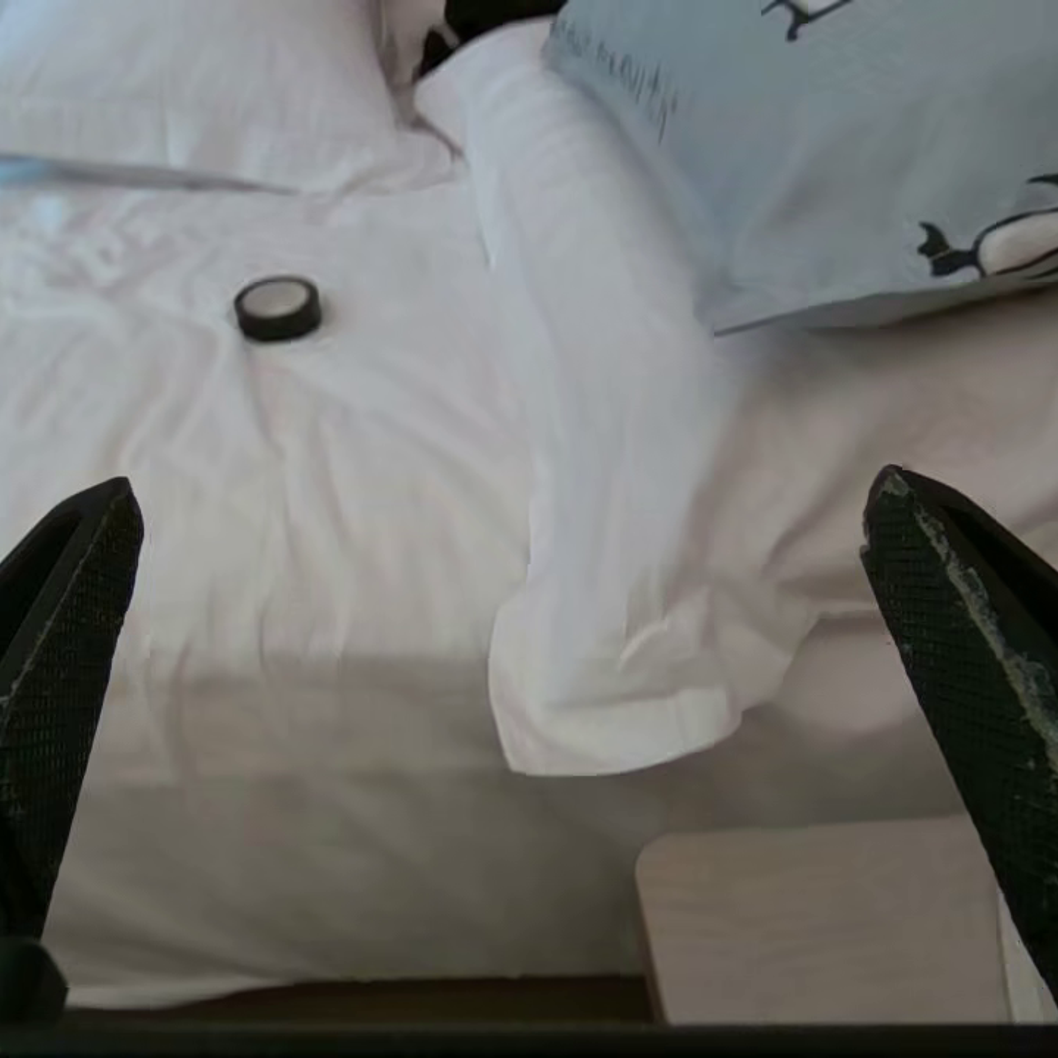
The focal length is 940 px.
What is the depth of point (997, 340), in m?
0.350
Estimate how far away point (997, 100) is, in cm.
29.2
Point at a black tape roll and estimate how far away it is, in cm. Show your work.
Position in the image: (278, 303)
Edges: (235, 314), (319, 302)
Apparent size = √((319 - 235)² + (314 - 302)²) = 85 px
True size ≈ 5.4 cm
Distance from the camera = focal length × true size / apparent size = 940 × 5.4 / 85 = 59.7 cm
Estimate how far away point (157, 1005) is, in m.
0.514
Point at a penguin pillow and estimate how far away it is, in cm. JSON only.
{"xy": [919, 156], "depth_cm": 30.1}
